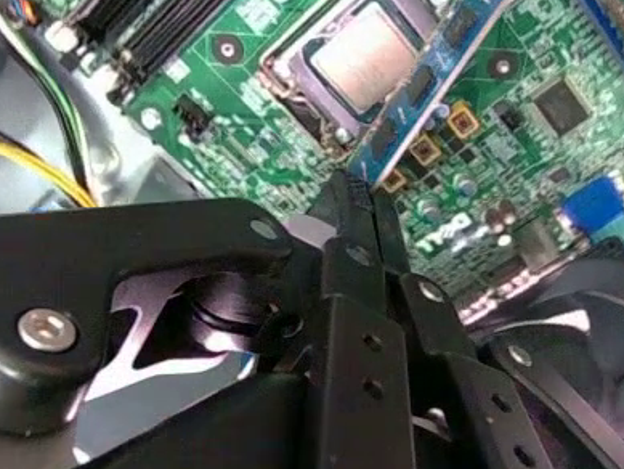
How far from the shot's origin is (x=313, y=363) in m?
0.09

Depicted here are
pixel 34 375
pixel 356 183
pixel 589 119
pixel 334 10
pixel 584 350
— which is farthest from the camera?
pixel 589 119

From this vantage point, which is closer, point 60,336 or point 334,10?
point 60,336

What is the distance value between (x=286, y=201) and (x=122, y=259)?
0.19 metres

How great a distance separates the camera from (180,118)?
258 mm

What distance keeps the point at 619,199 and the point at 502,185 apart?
4.7 cm

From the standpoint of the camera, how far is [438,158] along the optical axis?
26.9 cm

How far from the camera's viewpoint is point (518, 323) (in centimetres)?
24.2

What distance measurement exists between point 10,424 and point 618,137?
25.6cm

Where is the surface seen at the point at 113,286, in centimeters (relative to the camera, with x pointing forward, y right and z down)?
(8.6, -2.7, 0.7)

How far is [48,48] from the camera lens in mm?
254

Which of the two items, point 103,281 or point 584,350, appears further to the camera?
point 584,350

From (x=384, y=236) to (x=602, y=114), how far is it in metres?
0.16

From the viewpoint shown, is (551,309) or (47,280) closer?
(47,280)

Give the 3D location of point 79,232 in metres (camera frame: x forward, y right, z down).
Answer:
(0.092, -0.034, 0.000)

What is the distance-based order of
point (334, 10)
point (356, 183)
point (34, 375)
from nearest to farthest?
point (34, 375), point (356, 183), point (334, 10)

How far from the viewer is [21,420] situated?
0.07 metres

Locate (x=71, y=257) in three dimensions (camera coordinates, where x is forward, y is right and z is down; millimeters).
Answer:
(86, -33, 3)

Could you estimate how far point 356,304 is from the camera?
0.337ft

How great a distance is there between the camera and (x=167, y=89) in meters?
0.26

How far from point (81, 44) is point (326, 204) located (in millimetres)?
130

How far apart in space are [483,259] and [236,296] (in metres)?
0.20

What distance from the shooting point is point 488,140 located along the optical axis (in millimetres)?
264
